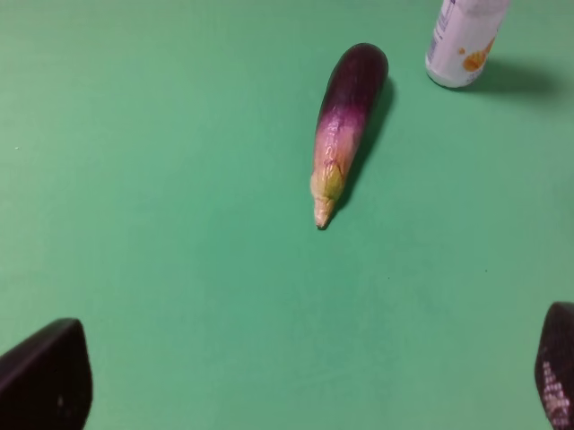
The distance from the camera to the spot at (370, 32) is 51.8 centimeters.
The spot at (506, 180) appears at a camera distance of 41.9 centimeters.
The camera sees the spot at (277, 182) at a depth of 40.8 centimeters.
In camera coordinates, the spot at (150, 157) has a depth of 41.8 centimeters.
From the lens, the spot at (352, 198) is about 40.2 centimeters away.
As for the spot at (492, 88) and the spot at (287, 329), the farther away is the spot at (492, 88).
